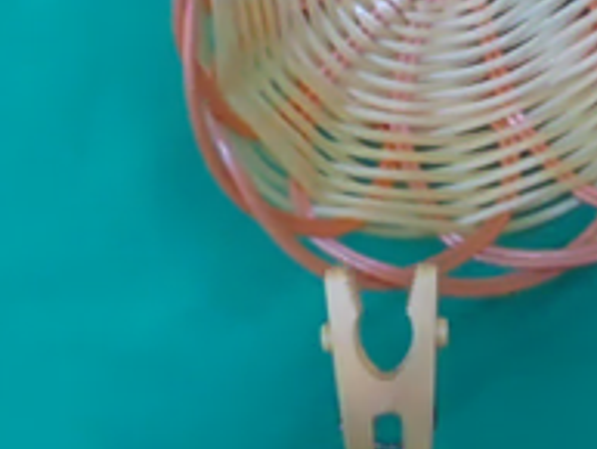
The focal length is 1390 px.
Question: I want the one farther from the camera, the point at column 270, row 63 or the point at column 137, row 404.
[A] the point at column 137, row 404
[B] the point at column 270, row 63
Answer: A

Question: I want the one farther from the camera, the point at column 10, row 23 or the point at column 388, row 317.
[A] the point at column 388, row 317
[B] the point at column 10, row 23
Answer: A

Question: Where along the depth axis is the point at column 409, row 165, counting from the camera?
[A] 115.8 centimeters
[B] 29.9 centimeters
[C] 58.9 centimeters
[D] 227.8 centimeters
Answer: B

